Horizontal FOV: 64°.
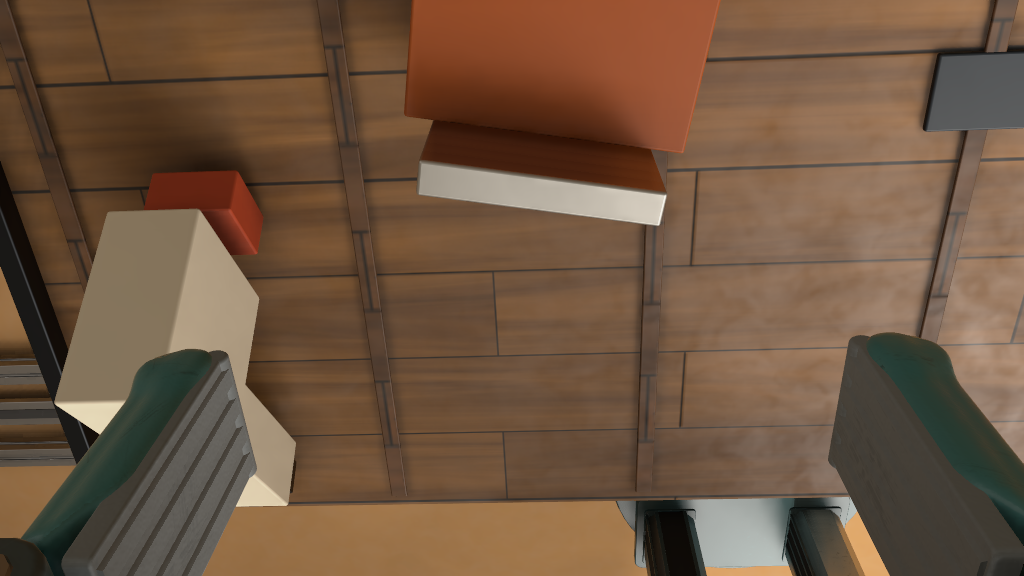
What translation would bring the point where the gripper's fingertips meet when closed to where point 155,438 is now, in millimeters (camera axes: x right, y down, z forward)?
(-52, 2, -23)

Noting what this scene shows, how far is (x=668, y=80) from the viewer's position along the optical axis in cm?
44.8

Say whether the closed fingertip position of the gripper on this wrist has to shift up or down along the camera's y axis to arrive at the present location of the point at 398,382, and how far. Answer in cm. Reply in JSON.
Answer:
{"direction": "down", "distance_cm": 6.2}

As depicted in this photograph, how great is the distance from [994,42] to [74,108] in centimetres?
64.4

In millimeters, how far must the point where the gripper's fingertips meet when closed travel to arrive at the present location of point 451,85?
345

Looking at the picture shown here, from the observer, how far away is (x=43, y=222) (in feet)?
2.108

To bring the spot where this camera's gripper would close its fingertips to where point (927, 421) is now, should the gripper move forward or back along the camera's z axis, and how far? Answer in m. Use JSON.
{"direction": "back", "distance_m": 0.028}

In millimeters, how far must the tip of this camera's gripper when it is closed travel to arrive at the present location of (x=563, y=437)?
609

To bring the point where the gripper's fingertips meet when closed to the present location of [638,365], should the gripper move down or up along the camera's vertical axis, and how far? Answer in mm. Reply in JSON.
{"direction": "down", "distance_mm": 47}

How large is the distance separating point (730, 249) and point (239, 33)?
0.393 m

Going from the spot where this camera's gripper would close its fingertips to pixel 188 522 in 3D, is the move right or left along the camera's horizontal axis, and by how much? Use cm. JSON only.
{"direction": "left", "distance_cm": 4.9}

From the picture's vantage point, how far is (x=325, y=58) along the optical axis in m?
0.572

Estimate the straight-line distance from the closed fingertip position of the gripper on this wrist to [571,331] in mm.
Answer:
546

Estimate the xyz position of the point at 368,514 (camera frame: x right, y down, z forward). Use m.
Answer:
(-0.305, 0.482, 1.755)

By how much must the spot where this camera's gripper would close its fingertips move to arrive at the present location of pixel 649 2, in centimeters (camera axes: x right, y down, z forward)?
(6.8, -16.7, 29.4)

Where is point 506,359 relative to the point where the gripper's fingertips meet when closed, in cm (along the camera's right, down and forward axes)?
(-0.8, 4.2, 55.9)

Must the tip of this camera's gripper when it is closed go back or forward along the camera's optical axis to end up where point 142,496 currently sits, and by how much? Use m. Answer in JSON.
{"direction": "back", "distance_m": 0.030}

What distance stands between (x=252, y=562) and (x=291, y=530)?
14.1cm

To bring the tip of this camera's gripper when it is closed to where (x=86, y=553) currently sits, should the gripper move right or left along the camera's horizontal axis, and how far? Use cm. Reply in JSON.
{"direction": "left", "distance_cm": 5.2}

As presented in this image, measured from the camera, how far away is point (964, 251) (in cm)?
63.6
